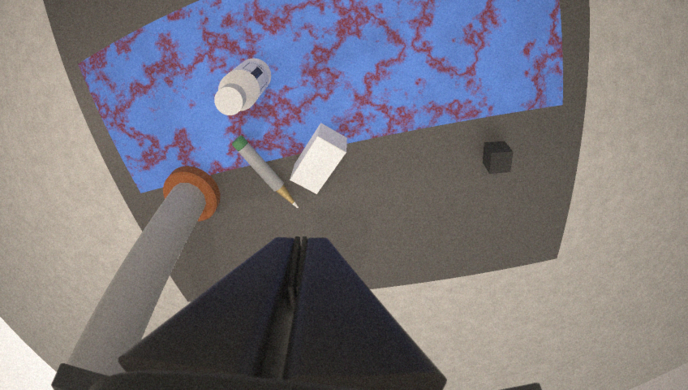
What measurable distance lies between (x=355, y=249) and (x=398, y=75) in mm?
284

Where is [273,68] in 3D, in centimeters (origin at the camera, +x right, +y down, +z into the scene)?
(-8.5, -15.3, 40.5)

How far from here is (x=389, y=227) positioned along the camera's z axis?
21.09 inches

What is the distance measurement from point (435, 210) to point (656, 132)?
1636mm

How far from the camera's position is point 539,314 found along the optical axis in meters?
1.997

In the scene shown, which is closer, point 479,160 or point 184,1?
point 184,1

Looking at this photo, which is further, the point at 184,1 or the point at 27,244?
the point at 27,244

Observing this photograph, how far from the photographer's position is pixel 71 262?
74.28 inches

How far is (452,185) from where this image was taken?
19.33 inches

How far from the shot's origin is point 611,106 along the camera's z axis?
3.972 feet

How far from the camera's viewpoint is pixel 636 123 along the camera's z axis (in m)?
1.242

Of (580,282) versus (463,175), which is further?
(580,282)

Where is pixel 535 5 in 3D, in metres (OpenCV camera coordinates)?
(0.232, -0.230, 0.342)

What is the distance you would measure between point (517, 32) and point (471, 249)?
1.141 feet

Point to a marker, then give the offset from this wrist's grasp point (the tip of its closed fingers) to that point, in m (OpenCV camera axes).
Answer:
[262,168], offset (-0.098, -0.050, 0.373)

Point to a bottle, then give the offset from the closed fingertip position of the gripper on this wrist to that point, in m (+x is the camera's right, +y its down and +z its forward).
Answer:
(242, 86), offset (-0.091, -0.123, 0.244)

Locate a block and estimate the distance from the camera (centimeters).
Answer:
(319,158), 42.5 centimeters

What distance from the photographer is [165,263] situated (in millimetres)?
362

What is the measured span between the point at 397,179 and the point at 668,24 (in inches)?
63.82

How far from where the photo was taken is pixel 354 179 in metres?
0.491
